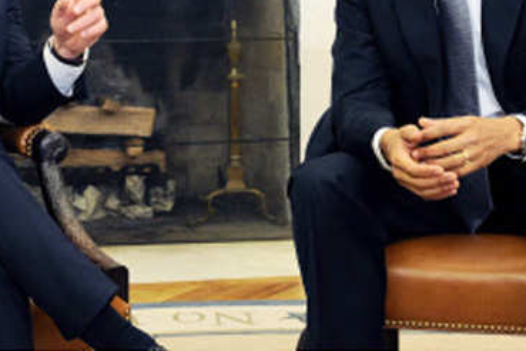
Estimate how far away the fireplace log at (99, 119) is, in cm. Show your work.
Endpoints: (48, 118), (155, 122)
Actual span ≈ 34.4 cm
Apparent span = sqrt((155 - 48)^2 + (122 - 118)^2) = 107 px
Focal length ≈ 1220 px
Depth = focal length * actual span / apparent span = 1220 * 34.4 / 107 = 392.2 cm
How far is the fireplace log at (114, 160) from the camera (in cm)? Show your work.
Endpoints: (65, 157), (166, 160)
Actual span ≈ 32.4 cm
Apparent span = sqrt((166 - 65)^2 + (160 - 157)^2) = 101 px
Depth = focal length * actual span / apparent span = 1220 * 32.4 / 101 = 391.4 cm
